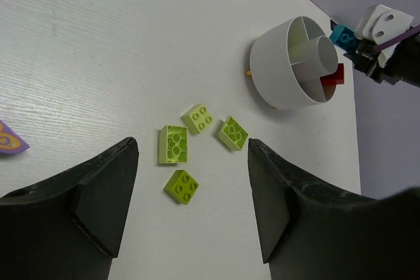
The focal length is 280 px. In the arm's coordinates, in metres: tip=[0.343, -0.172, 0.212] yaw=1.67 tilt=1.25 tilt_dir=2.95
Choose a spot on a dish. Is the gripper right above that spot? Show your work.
Dish: pixel (278, 80)
Spot straight below the gripper: (79, 164)
Error right in the image: about 0.257 m
Error up in the image: about 0.138 m
Image right, in the arm's axes = (cos(yaw), sin(yaw)) = (cos(1.67), sin(1.67)) = (-0.099, 0.995)
Image up, in the arm's axes = (-sin(yaw), cos(yaw)) = (-0.995, -0.099)
Move = error right * image right + error up * image up = 0.257 * (-0.099, 0.995) + 0.138 * (-0.995, -0.099) = (-0.163, 0.242) m
New position = tip + move = (0.343, -0.172) + (-0.163, 0.242) = (0.180, 0.070) m
Distance to move = sqrt((-0.163)^2 + 0.242^2) = 0.292 m
Lined up (within 0.02 m)? 0.292 >= 0.02, so no
